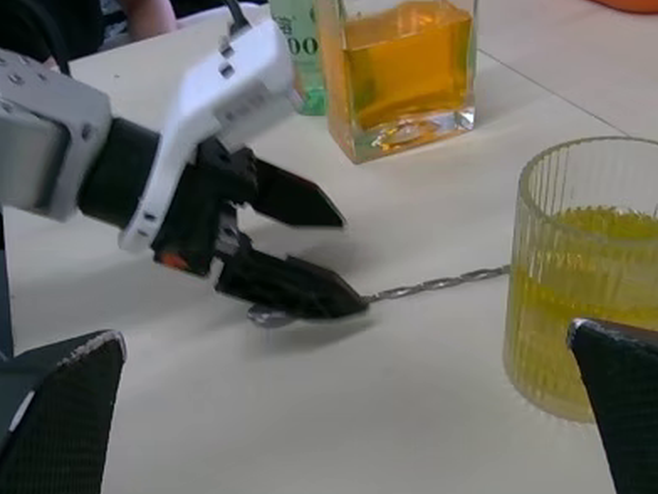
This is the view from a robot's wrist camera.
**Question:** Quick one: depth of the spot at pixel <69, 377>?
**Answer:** 7.6 cm.

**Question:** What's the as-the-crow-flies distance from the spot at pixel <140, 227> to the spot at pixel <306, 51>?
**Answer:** 24.6 cm.

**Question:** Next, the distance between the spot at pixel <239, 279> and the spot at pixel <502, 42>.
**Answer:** 38.3 cm.

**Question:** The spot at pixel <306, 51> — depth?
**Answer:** 48.1 cm.

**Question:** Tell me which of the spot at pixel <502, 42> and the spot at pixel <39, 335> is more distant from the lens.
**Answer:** The spot at pixel <502, 42>.

